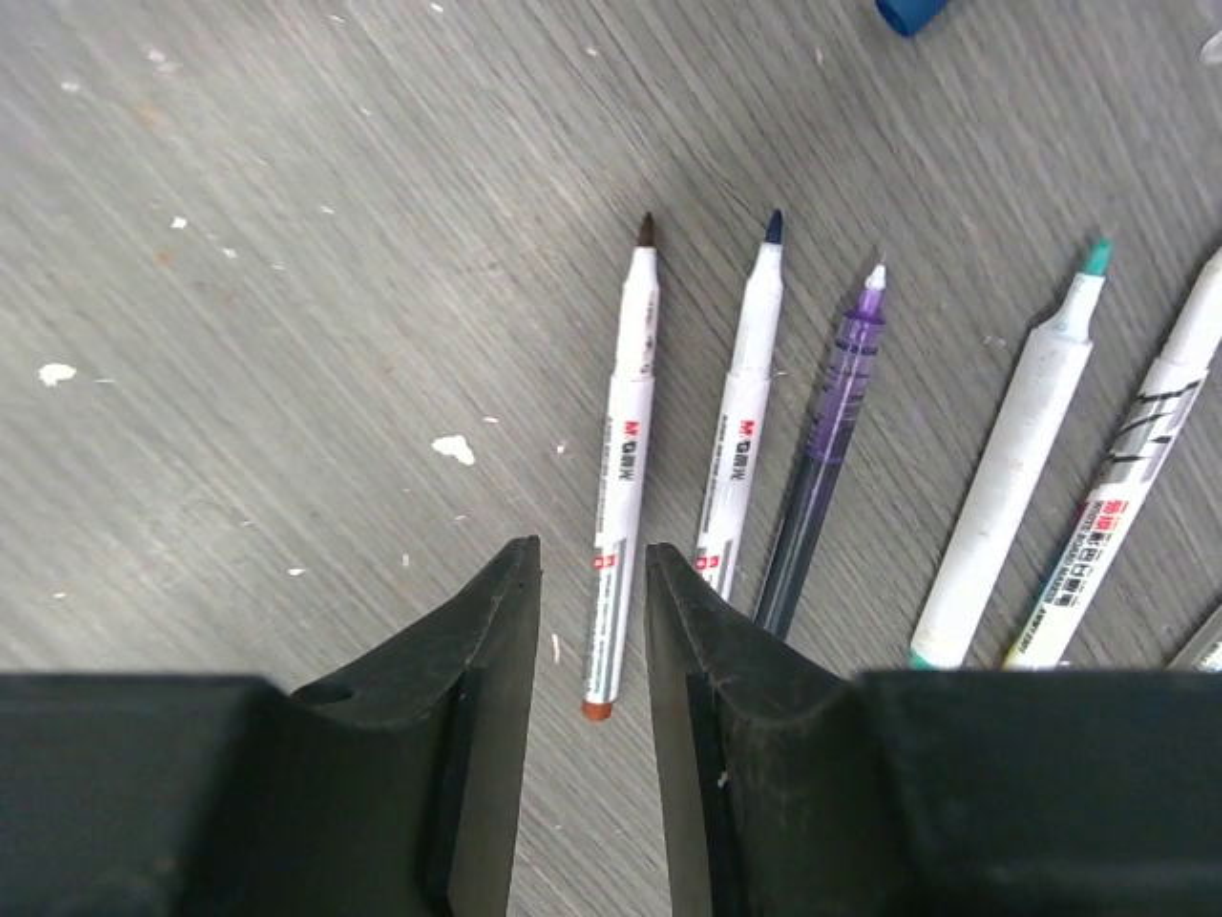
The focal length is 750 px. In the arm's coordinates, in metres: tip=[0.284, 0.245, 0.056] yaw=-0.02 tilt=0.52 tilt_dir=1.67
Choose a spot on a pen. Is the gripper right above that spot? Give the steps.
Pen: at (631, 396)
Spot straight below the gripper: (602, 491)
Error right in the picture ≈ 0.007 m
Error up in the picture ≈ 0.024 m
Picture right, in the arm's axes = (cos(yaw), sin(yaw)) = (cos(-0.02), sin(-0.02)) = (1.000, -0.020)
Picture up, in the arm's axes = (-sin(yaw), cos(yaw)) = (0.020, 1.000)
Move = error right × picture right + error up × picture up = 0.007 × (1.000, -0.020) + 0.024 × (0.020, 1.000) = (0.007, 0.024) m
Target = tip + move = (0.284, 0.245) + (0.007, 0.024) = (0.291, 0.269) m
Distance to move = √(0.007² + 0.024²) = 0.025 m
Lined up (within 0.02 m)? 0.025 ≥ 0.02, so no
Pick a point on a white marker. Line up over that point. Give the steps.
White marker: at (1058, 348)
Spot straight below the gripper: (602, 491)
Error right in the picture ≈ 0.097 m
Error up in the picture ≈ 0.037 m
Picture right, in the arm's axes = (cos(yaw), sin(yaw)) = (cos(-0.02), sin(-0.02)) = (1.000, -0.020)
Picture up, in the arm's axes = (-sin(yaw), cos(yaw)) = (0.020, 1.000)
Move = error right × picture right + error up × picture up = 0.097 × (1.000, -0.020) + 0.037 × (0.020, 1.000) = (0.098, 0.035) m
Target = tip + move = (0.284, 0.245) + (0.098, 0.035) = (0.382, 0.280) m
Distance to move = √(0.098² + 0.035²) = 0.104 m
Lined up before moving (within 0.02 m)? 0.104 ≥ 0.02, so no
